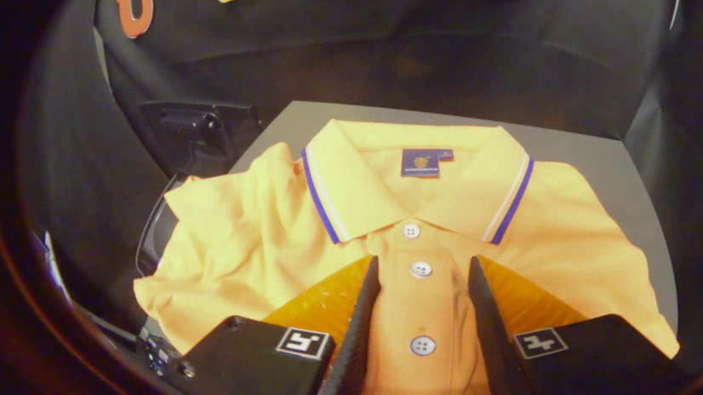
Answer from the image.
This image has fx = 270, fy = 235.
Estimate, in the real 3D scene, the distance from the surface at (208, 91) to the surface at (473, 54). Use a full sentence.
The distance separating the surface at (208, 91) and the surface at (473, 54) is roughly 784 mm.
does the surface at (297, 53) exceed 800 mm in distance from the camera
Yes or no?
no
Find the distance between the surface at (208, 91) and the camera. Use a full sentence.
The distance from the camera to the surface at (208, 91) is 737 mm.
please estimate depth for the surface at (359, 31)
Use a full sentence.
The surface at (359, 31) has a depth from the camera of 472 mm.
The surface at (622, 88) — depth? Use a full sentence.
From the look of it, the surface at (622, 88) is 304 mm from the camera.
How far is it from the surface at (359, 31) over to the surface at (436, 29)? Use a full sentence.
The segment joining the surface at (359, 31) and the surface at (436, 29) has a length of 161 mm.
what is distance of the surface at (521, 58) to the camera
Use a full sentence.
Looking through the camera, the surface at (521, 58) is about 400 mm away.
